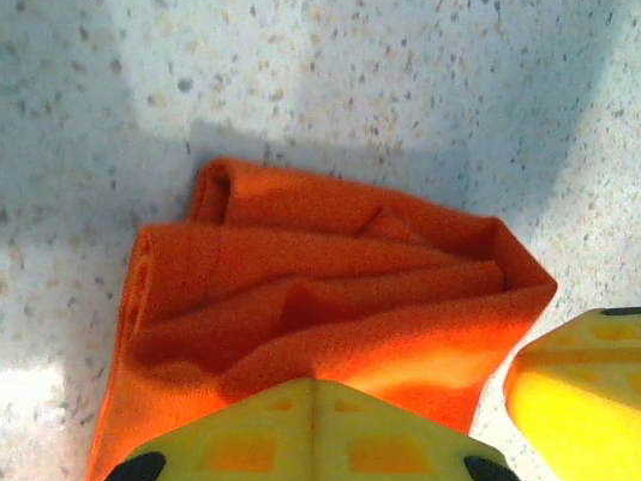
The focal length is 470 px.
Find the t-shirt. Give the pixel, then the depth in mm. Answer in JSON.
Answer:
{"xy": [318, 272], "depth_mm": 125}

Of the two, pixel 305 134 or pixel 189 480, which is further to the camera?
pixel 305 134

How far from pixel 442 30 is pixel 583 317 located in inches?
3.78

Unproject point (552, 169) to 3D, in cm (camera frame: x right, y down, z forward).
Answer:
(9.9, -3.0, 20.2)

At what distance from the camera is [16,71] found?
88mm

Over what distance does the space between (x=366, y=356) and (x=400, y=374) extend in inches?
0.57

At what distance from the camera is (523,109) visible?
178 millimetres

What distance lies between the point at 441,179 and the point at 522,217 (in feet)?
0.19

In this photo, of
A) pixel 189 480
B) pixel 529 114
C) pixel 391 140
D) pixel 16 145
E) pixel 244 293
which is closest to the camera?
pixel 189 480

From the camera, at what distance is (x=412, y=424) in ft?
0.24

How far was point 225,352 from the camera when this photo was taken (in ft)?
0.35

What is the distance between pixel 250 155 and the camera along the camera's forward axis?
0.399 ft

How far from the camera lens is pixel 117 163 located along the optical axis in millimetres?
104

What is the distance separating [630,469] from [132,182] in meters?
0.12

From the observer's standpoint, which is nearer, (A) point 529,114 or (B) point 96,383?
(B) point 96,383

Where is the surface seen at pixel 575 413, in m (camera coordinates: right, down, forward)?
(0.058, 0.039, 0.108)

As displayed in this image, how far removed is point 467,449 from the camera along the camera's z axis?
65 millimetres

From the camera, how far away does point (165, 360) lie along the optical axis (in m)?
0.10
